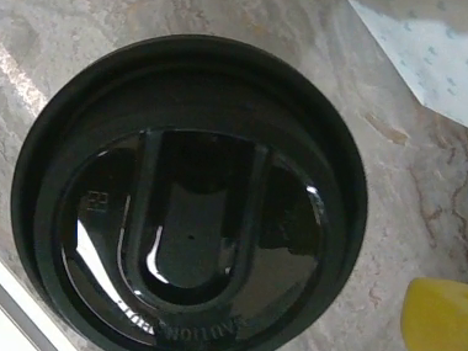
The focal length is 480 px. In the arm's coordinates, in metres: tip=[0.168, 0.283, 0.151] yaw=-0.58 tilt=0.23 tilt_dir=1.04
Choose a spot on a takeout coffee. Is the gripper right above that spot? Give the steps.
Takeout coffee: at (189, 238)
Spot straight below the gripper: (183, 265)
Offset right in the image ≈ 0.002 m
Offset up in the image ≈ 0.006 m
Image right, in the arm's axes = (cos(yaw), sin(yaw)) = (cos(-0.58), sin(-0.58)) = (0.836, -0.548)
Image up, in the arm's axes = (-sin(yaw), cos(yaw)) = (0.548, 0.836)
Move = offset right × image right + offset up × image up = 0.002 × (0.836, -0.548) + 0.006 × (0.548, 0.836) = (0.005, 0.004) m
New position = tip + move = (0.168, 0.283) + (0.005, 0.004) = (0.173, 0.287) m
Distance to move = √(0.005² + 0.004²) = 0.006 m
Lined up (within 0.02 m)? 0.006 < 0.02, so yes
